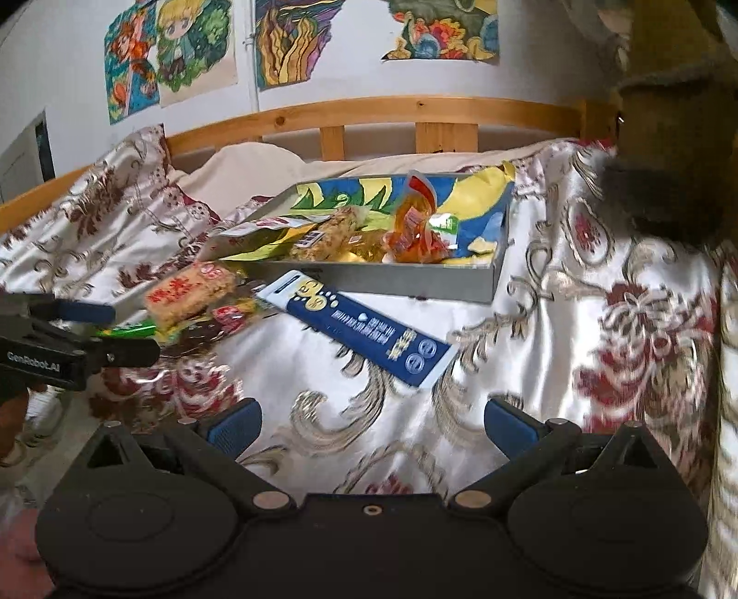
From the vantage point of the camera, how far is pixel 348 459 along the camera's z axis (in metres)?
0.177

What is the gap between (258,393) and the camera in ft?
0.738

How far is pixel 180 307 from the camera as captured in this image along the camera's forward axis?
0.947 feet

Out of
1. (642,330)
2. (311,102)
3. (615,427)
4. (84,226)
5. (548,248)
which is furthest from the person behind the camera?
(311,102)

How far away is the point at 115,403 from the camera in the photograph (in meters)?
0.221

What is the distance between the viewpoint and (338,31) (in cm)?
52.4

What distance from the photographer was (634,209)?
22.9 centimetres

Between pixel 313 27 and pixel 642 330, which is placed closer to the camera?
pixel 642 330

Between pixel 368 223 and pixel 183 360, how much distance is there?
28.4 cm

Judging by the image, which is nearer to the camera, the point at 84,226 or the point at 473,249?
the point at 473,249

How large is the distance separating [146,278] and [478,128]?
0.604m

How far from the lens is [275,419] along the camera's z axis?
0.685 ft

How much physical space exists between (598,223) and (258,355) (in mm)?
335

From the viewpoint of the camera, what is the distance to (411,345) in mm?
233

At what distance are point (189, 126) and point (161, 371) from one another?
0.744m

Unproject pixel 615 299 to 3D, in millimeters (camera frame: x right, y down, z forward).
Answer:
(193, -15, 227)

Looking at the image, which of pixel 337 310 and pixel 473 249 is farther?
pixel 473 249

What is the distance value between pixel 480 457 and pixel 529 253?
0.735 feet

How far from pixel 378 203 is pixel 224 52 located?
1.900 feet

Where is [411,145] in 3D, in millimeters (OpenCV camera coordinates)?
(73, -331, 600)

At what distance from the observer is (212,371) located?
0.805 ft

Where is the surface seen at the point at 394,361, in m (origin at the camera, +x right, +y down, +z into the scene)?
(0.014, 0.028, 0.227)

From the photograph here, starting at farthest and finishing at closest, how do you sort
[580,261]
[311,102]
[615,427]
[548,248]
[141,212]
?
[311,102] > [141,212] > [548,248] > [580,261] > [615,427]
